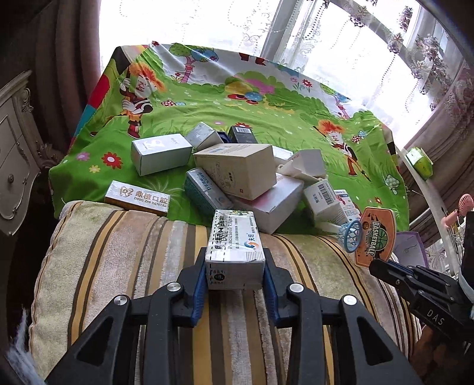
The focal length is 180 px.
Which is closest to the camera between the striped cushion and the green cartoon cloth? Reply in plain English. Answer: It looks like the striped cushion is nearer.
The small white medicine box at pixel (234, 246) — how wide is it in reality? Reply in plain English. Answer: Just about 3.3 cm.
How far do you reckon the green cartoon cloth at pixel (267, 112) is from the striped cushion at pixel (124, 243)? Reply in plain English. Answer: Straight line: 50.0 cm.
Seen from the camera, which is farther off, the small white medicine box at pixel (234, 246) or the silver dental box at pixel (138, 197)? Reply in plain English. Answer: The more distant is the silver dental box.
